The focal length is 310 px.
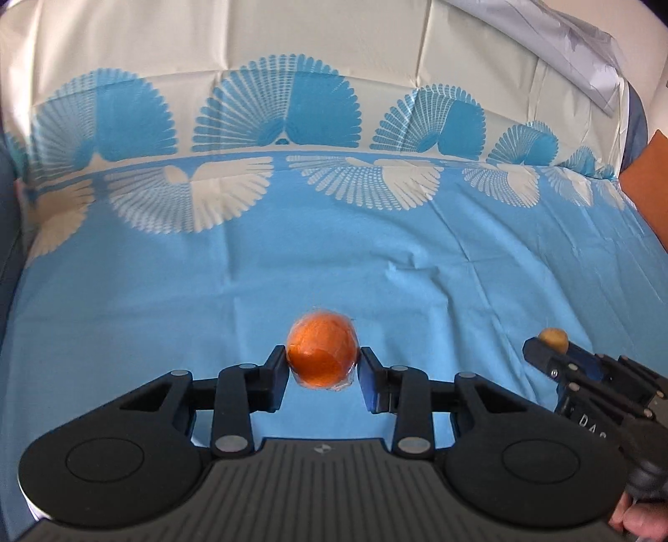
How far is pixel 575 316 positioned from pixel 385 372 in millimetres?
445

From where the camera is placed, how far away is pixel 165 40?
0.953 ft

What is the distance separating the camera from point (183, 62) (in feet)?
1.062

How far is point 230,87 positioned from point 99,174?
24.5 cm

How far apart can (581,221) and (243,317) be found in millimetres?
744

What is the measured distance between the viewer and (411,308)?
0.348 metres

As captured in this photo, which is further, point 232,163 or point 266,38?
point 232,163

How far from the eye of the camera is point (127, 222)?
36.9 centimetres

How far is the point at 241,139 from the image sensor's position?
0.437 metres

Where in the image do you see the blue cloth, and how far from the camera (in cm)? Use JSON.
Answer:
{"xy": [334, 267], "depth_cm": 37.0}

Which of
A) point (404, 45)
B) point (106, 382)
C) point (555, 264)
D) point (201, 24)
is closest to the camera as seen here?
point (106, 382)

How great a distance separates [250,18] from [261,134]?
191 millimetres

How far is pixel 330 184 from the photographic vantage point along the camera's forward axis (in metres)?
0.457

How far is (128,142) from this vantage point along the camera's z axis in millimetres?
367

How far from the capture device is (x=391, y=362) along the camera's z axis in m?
0.307

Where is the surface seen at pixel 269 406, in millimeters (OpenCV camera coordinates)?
(-19, 44, 100)

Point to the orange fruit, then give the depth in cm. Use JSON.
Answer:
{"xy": [322, 355], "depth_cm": 12.8}

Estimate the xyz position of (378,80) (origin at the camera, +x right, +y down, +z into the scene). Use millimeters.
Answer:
(86, -325, 429)

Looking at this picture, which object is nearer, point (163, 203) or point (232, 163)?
point (163, 203)
